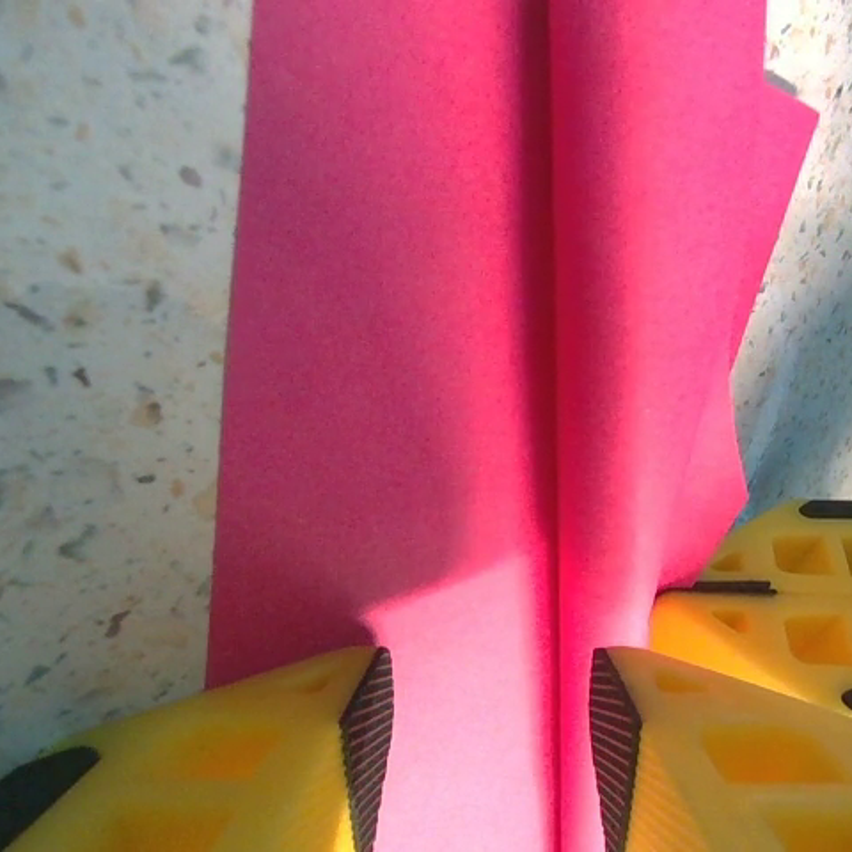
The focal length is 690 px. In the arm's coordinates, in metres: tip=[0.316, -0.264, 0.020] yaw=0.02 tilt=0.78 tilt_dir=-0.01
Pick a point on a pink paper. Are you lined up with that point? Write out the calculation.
Pink paper: at (414, 426)
Going straight down, the gripper lands at: (443, 642)
Offset right in the picture: about -0.003 m
Offset up in the picture: about 0.036 m
Picture right, in the arm's axes = (cos(yaw), sin(yaw)) = (cos(0.02), sin(0.02)) = (1.000, 0.020)
Picture up, in the arm's axes = (-sin(yaw), cos(yaw)) = (-0.020, 1.000)
Move = offset right * picture right + offset up * picture up = -0.003 * (1.000, 0.020) + 0.036 * (-0.020, 1.000) = (-0.004, 0.036) m
Goal = tip + move = (0.316, -0.264) + (-0.004, 0.036) = (0.312, -0.228) m
Distance to move = sqrt((-0.004)^2 + 0.036^2) = 0.036 m
Lined up (within 0.02 m)? 0.036 >= 0.02, so no
